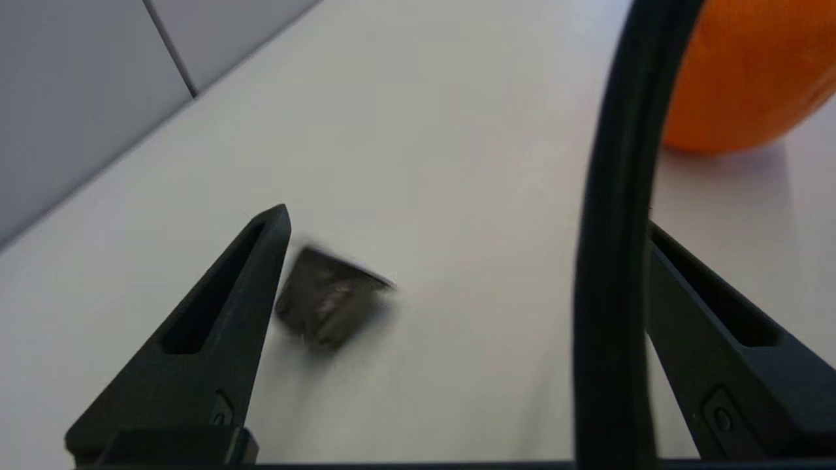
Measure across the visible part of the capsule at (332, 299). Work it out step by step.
Physical size ≈ 3.3 cm
Endpoints: (310, 351), (350, 262)
Size in pixels = √((350 − 310)² + (351 − 262)²) = 98 px
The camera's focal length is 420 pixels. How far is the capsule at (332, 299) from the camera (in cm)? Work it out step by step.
Depth = focal length × physical size / size in pixels = 420 × 3.3 / 98 = 14.1 cm
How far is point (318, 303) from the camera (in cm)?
13.4
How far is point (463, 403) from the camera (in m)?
0.13
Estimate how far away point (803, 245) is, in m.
0.16
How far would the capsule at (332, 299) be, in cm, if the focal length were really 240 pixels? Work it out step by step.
Depth = focal length × physical size / size in pixels = 240 × 3.3 / 98 = 8.1 cm
